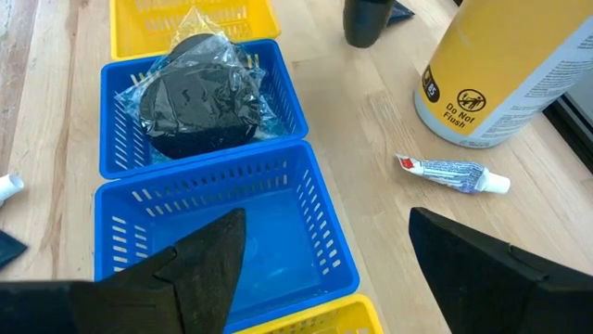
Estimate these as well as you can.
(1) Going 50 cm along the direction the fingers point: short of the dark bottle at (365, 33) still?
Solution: no
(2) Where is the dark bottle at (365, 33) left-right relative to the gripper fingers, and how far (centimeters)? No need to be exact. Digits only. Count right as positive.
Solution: 5
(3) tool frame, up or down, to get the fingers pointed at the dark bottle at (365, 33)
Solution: up
